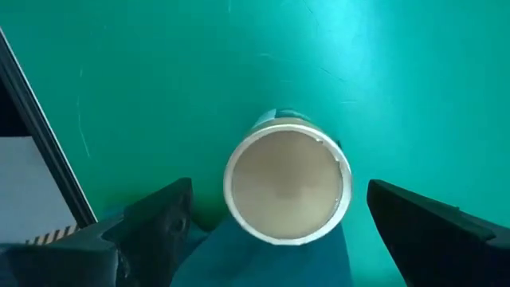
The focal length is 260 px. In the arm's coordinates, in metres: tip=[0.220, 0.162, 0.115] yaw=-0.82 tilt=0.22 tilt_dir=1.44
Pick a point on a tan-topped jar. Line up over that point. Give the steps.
Tan-topped jar: at (288, 185)
Where the gripper would land: (284, 183)
Offset right in the image ≈ 0.002 m
Offset up in the image ≈ -0.001 m
Image right, in the arm's axes = (cos(yaw), sin(yaw)) = (cos(-0.82), sin(-0.82)) = (0.682, -0.731)
Image up, in the arm's axes = (-sin(yaw), cos(yaw)) = (0.731, 0.682)
Move = offset right × image right + offset up × image up = 0.002 × (0.682, -0.731) + (-0.001) × (0.731, 0.682) = (0.001, -0.002) m
Goal = tip + move = (0.220, 0.162) + (0.001, -0.002) = (0.221, 0.160) m
Distance to move = √(0.001² + (-0.002)²) = 0.002 m
Lined up before the move (within 0.02 m)? 0.002 < 0.02, so yes
